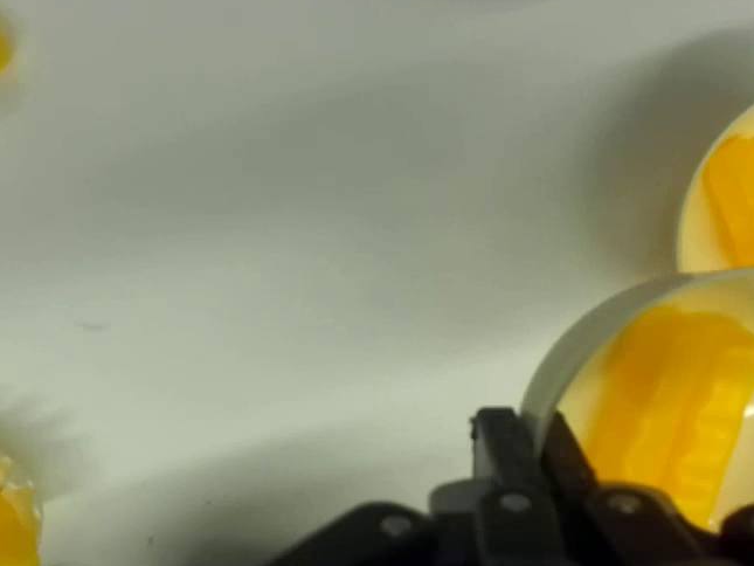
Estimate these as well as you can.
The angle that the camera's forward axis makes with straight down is 12 deg.
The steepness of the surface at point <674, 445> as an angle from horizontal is 10 deg.
